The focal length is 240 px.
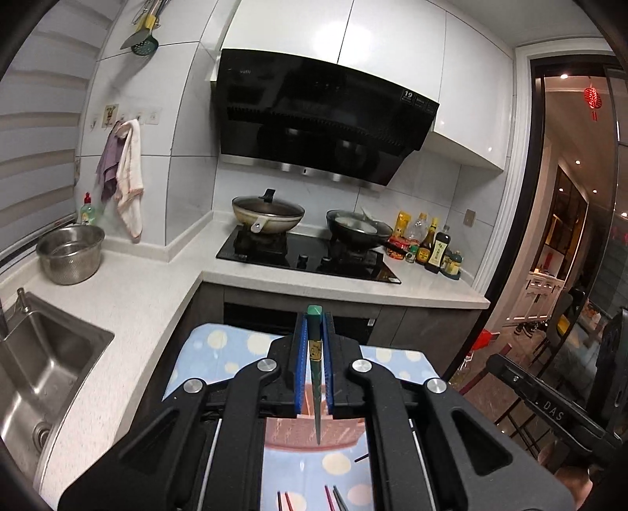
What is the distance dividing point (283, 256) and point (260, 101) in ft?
2.10

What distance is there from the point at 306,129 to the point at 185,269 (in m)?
0.77

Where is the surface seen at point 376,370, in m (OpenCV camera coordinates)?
(0.020, 0.037, 0.070)

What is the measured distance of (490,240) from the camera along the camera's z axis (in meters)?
1.02

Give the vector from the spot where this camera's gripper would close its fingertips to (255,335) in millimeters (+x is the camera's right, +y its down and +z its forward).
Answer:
(-150, 170, 451)

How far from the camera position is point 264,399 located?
6.4 cm

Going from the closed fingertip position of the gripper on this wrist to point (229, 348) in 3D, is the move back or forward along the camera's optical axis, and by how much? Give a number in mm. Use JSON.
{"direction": "forward", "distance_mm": 402}

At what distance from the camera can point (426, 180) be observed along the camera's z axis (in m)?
1.33

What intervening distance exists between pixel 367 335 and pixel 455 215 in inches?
38.81

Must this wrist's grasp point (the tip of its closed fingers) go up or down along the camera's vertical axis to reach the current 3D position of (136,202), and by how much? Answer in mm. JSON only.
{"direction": "up", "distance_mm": 207}

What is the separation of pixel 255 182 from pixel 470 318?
134.3cm

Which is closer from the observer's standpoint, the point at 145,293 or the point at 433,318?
the point at 145,293

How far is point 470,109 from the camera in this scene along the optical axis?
31.50 inches

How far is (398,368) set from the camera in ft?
1.94

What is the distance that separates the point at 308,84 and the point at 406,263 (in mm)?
1016

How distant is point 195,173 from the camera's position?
865 mm

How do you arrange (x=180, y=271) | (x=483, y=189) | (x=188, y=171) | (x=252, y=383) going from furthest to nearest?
(x=483, y=189), (x=188, y=171), (x=180, y=271), (x=252, y=383)

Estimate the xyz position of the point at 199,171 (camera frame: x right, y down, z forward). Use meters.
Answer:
(-0.493, -0.359, 0.908)

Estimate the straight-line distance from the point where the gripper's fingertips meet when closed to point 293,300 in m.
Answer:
0.72

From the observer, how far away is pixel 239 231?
0.96 metres

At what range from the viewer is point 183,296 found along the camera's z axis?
0.59m

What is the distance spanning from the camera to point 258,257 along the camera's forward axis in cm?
92.6

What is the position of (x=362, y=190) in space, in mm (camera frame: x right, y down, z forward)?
(270, -363, 1309)

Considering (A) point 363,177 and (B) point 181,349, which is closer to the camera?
(B) point 181,349

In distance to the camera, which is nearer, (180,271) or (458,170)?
(180,271)

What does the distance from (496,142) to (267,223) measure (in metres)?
1.20

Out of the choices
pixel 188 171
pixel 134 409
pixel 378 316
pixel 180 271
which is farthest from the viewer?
pixel 378 316
